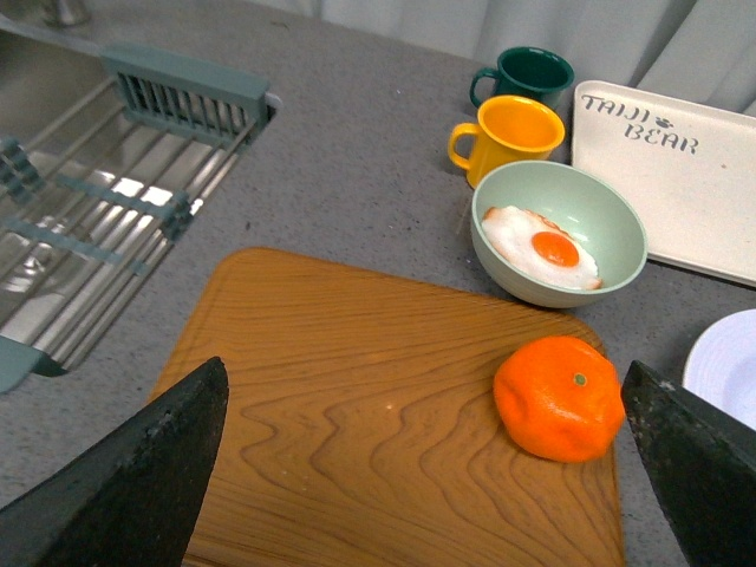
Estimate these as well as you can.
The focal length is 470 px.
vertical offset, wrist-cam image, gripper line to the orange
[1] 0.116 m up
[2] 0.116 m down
2
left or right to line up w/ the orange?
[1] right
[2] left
1
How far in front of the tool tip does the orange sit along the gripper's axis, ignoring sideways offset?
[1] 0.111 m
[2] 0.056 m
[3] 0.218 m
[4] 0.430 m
1
